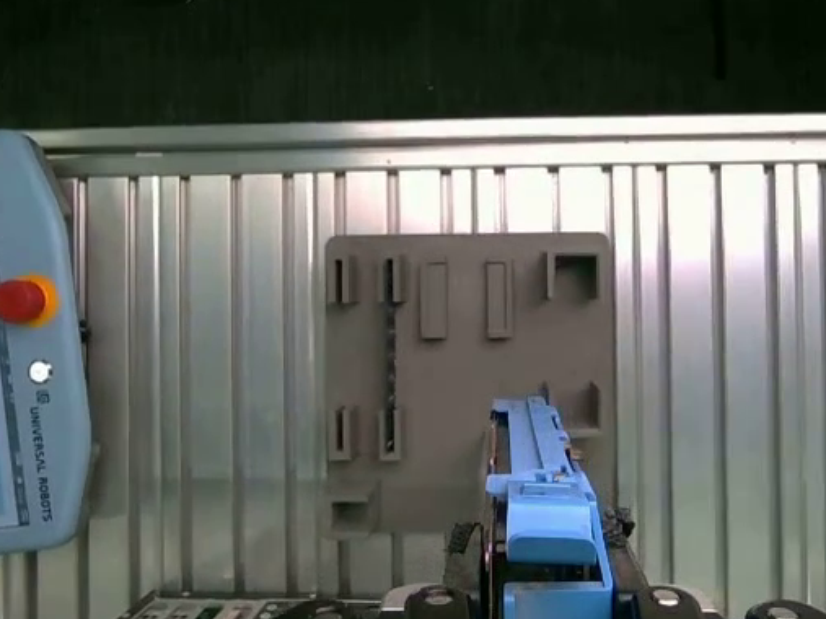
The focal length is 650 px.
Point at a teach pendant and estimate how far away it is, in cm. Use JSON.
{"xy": [20, 372], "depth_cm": 44.2}
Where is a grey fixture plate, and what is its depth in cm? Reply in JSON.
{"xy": [468, 359], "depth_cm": 46.5}
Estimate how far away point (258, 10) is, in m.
1.316
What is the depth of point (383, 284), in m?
0.445
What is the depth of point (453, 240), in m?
0.468
